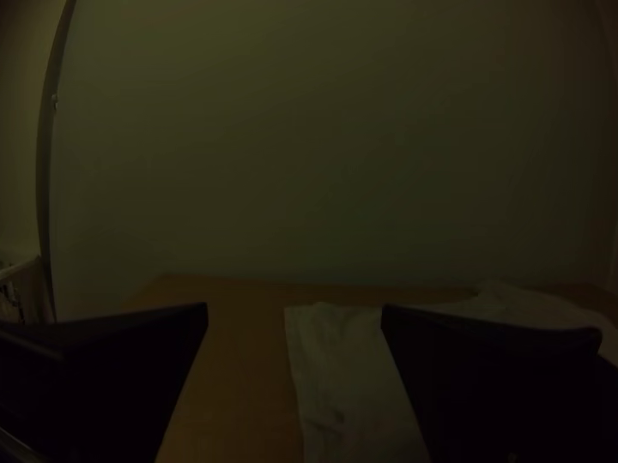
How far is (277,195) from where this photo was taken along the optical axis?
566 mm

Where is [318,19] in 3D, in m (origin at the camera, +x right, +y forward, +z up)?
(0.024, 0.497, 0.438)

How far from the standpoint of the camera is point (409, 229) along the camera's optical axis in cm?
59.8

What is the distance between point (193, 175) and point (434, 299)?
51.5cm

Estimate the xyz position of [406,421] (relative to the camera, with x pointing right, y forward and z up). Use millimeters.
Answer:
(89, 215, -169)

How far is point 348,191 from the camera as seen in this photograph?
574mm

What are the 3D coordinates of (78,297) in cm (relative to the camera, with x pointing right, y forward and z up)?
(-59.1, 58.1, -17.2)

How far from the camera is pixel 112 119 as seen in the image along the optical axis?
50.8 centimetres

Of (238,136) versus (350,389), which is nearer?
(350,389)

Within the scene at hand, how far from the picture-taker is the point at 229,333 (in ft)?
1.133

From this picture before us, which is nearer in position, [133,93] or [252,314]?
[252,314]

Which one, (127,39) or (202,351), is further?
(127,39)

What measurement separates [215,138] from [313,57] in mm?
254

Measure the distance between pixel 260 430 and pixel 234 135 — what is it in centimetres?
49.7

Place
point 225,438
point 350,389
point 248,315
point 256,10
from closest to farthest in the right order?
point 225,438 → point 350,389 → point 248,315 → point 256,10

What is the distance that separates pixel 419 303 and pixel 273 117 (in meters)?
0.434

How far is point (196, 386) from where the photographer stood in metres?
0.240

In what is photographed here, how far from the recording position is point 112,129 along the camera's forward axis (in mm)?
513

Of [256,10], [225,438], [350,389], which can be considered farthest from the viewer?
[256,10]

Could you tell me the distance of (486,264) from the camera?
0.631 metres

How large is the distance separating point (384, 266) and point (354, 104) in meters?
0.336

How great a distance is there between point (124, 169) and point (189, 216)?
18.4cm

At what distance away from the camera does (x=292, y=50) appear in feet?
1.672
